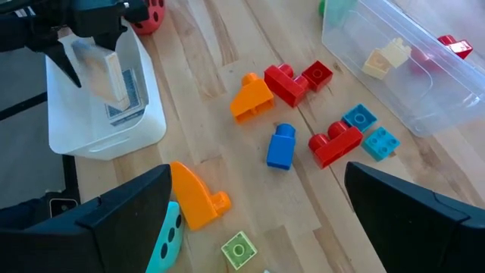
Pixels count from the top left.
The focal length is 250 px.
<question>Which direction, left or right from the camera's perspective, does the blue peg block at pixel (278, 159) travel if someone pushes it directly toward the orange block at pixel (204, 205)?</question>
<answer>left</answer>
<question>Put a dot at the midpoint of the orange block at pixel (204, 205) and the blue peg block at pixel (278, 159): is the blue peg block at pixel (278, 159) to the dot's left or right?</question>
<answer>right</answer>
